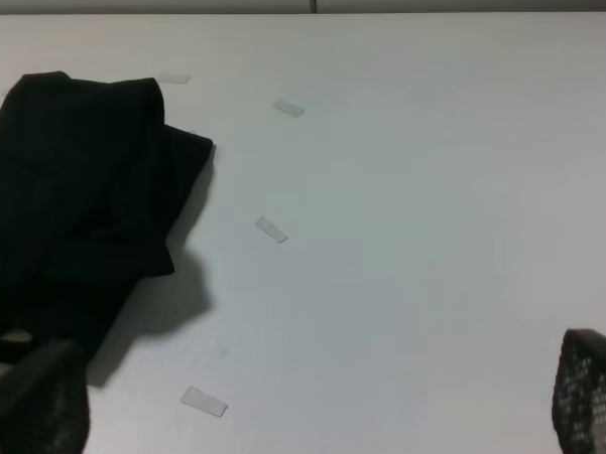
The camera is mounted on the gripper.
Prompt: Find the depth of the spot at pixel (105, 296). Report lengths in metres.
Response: Roughly 0.42 m from the viewpoint.

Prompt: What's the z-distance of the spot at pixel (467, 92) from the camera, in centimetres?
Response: Roughly 58 cm from the viewpoint.

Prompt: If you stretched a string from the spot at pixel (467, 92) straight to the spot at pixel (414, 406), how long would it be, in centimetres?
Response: Roughly 31 cm.

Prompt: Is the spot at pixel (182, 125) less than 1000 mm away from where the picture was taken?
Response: Yes

